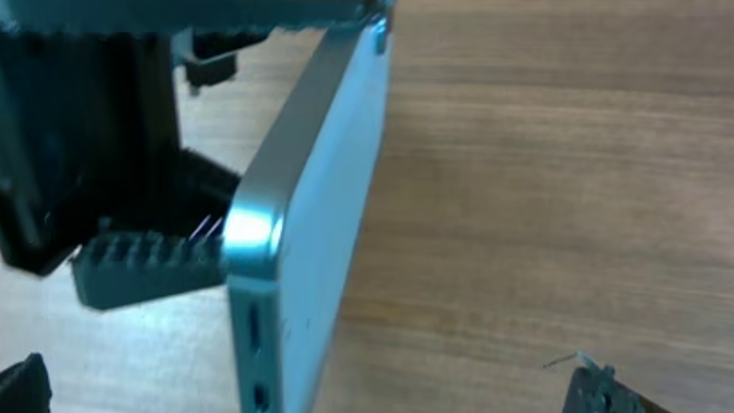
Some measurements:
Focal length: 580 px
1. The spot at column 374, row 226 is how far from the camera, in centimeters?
36.7 cm
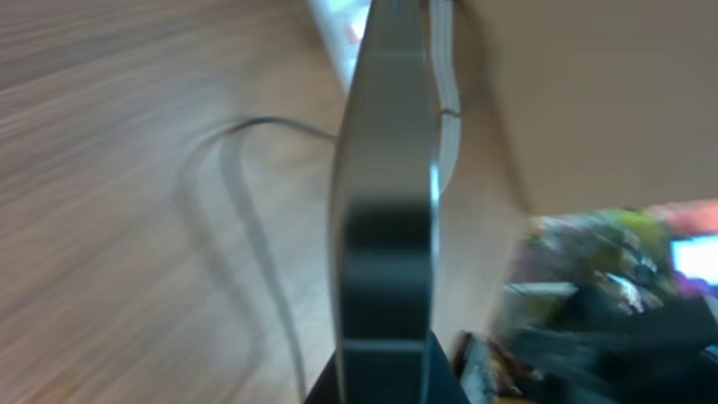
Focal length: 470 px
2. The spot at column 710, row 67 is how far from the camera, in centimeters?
66.4 cm
